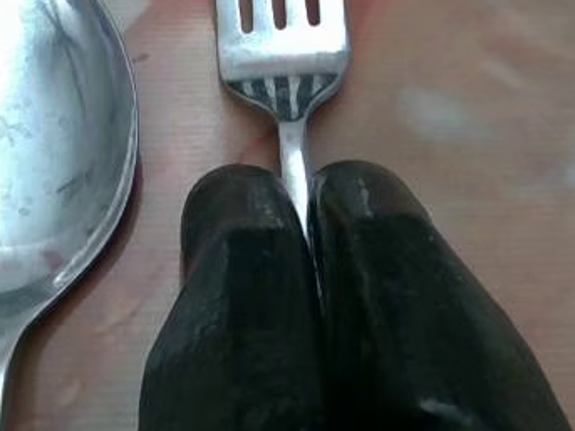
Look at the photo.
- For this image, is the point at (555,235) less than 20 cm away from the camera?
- yes
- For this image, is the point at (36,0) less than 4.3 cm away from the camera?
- no
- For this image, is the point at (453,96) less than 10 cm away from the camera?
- no
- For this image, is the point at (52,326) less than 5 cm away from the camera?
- no
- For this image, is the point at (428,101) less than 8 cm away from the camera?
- no
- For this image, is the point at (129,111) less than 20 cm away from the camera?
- yes
